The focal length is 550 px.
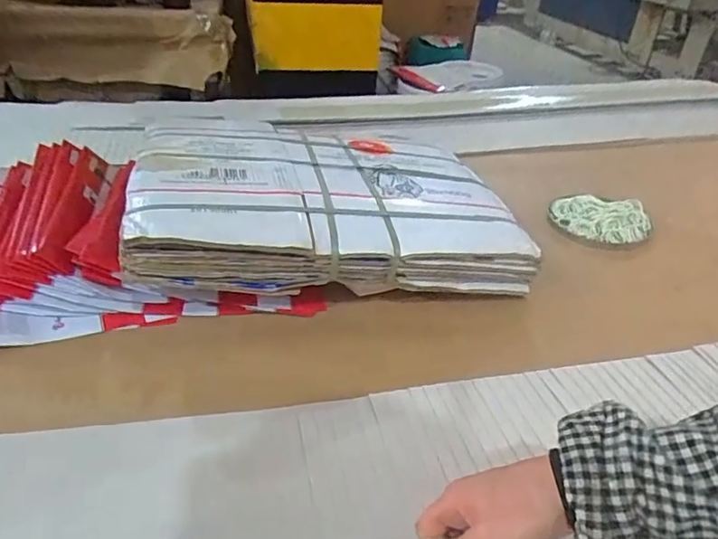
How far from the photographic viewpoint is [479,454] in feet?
1.634

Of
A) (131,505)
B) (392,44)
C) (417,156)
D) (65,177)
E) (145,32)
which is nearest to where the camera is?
(131,505)

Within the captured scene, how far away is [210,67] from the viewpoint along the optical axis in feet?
5.114

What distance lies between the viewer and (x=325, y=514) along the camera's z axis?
1.467 feet

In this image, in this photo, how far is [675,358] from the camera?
0.628m

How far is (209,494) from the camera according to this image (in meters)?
0.453

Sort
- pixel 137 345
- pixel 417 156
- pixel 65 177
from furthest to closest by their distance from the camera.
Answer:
pixel 417 156
pixel 65 177
pixel 137 345

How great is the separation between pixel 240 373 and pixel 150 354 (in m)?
0.100

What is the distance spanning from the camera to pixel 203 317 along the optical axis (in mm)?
655

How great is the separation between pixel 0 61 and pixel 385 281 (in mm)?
1426

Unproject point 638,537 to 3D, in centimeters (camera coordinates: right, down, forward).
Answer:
(17.0, 16.3, 33.2)

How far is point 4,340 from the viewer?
58.2 centimetres

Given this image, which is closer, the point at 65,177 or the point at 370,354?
the point at 370,354

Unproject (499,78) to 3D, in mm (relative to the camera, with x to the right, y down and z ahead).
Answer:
(547, -743, 2126)

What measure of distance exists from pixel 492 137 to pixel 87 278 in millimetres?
878

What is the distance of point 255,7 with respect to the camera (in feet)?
5.083

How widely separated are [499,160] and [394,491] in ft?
2.579

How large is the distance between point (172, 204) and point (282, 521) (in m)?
0.348

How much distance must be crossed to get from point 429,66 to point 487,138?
1011 mm

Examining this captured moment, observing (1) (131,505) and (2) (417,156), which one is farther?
(2) (417,156)

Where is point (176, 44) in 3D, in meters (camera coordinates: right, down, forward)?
(-0.504, -0.621, 1.512)

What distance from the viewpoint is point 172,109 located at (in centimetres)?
114.7

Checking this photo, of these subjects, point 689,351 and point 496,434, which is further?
point 689,351
